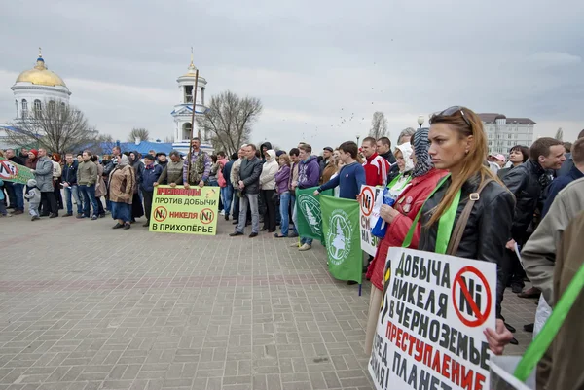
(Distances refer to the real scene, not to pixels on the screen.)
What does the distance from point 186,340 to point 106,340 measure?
0.80 metres

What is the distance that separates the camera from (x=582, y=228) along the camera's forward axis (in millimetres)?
1037

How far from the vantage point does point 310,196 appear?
645cm

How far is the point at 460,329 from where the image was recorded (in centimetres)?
157

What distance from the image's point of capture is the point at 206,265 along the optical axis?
604cm

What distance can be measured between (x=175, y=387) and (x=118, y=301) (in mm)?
2158

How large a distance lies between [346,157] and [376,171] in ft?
2.42

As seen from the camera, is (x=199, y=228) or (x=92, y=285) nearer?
(x=92, y=285)

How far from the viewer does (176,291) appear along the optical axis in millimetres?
4789

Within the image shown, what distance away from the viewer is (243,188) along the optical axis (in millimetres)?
8188

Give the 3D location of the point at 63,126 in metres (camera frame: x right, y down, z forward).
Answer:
(-28.12, -8.39, 42.34)

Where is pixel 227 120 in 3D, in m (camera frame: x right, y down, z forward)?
(-10.36, -11.99, 55.00)

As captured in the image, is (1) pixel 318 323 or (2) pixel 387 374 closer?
(2) pixel 387 374

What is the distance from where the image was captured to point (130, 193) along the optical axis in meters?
9.18

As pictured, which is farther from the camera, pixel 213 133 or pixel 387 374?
pixel 213 133

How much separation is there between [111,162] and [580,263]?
12.5 meters

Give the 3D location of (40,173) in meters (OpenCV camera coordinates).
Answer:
(-7.78, -0.66, 10.63)

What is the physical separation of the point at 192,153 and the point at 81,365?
6.41 meters

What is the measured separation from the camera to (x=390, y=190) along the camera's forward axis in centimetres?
329

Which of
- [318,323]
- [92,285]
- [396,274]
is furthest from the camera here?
[92,285]

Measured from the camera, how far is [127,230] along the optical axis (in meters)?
9.02

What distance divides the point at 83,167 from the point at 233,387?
9915mm

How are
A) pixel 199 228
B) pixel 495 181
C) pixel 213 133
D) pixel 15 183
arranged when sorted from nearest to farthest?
pixel 495 181
pixel 199 228
pixel 15 183
pixel 213 133
